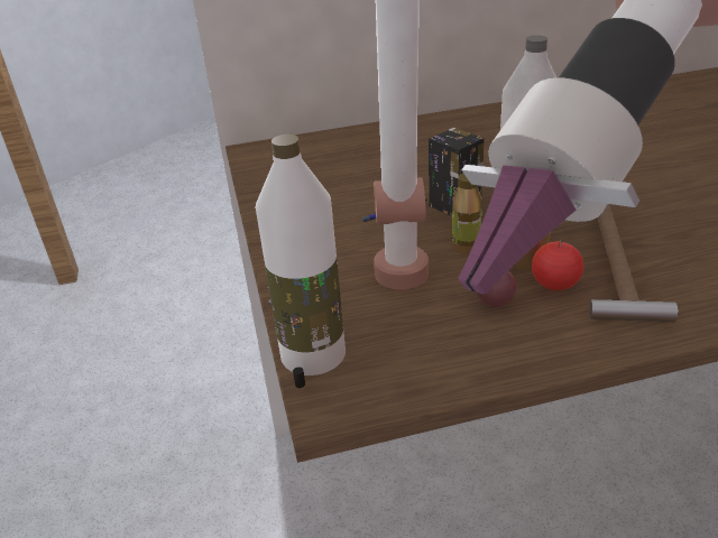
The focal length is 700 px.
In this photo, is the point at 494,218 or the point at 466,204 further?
the point at 466,204

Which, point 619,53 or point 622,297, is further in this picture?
point 622,297

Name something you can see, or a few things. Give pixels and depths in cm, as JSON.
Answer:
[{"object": "hammer", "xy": [625, 285], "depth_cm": 97.9}, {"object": "bottle", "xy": [301, 261], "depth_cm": 80.3}, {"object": "box", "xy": [450, 165], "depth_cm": 115.7}]

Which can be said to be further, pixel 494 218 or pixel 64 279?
pixel 64 279

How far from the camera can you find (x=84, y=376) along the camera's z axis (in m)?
2.304

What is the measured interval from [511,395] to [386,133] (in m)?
0.362

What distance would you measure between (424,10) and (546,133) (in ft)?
3.755

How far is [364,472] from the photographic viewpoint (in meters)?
1.910

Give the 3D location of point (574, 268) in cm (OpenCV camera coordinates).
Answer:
(30.4, -0.1, 98.0)

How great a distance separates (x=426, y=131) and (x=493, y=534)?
1.000 metres

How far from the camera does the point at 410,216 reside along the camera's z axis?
98.0cm

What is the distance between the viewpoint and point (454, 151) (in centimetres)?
113.5

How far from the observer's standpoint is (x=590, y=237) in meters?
1.130

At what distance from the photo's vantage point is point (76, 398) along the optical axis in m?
2.219

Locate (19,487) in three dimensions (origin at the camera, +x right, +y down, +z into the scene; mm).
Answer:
(-947, 609, 1943)

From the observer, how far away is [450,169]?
1.161 m

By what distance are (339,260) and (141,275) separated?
185.2cm

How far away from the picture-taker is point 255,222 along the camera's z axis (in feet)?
4.052
